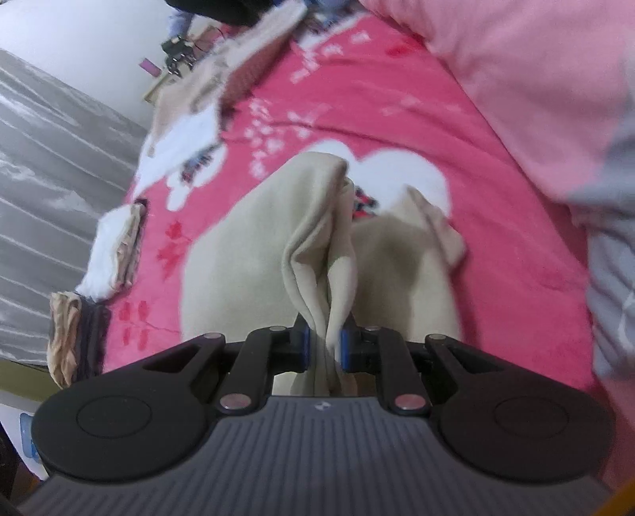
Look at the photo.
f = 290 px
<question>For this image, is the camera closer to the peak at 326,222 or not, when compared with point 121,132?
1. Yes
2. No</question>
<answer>1</answer>
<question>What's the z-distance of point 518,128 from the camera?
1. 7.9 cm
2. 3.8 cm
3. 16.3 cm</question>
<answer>3</answer>
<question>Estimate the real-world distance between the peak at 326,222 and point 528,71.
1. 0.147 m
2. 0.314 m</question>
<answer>1</answer>
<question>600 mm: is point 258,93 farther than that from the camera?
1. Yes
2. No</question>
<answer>2</answer>
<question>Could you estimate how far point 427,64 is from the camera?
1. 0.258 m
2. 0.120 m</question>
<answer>1</answer>
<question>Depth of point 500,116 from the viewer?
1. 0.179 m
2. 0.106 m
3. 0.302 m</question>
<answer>1</answer>
